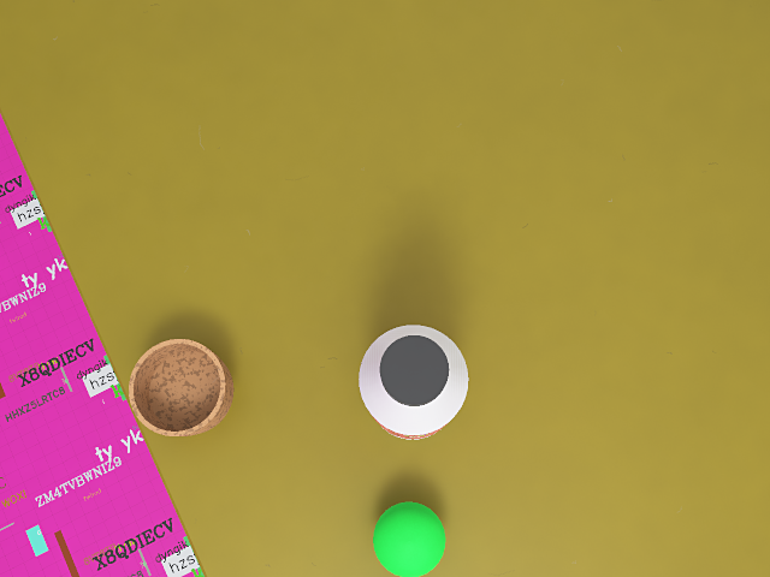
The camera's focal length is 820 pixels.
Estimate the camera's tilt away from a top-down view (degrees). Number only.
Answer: 12
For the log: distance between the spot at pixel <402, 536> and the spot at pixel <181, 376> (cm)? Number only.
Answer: 16.1
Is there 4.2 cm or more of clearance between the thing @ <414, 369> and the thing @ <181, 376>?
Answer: Yes.
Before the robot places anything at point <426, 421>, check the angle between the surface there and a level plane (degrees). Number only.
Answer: 64
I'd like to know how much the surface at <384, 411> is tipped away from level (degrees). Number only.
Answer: 64
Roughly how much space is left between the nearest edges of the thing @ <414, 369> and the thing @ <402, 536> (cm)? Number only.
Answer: 3.5
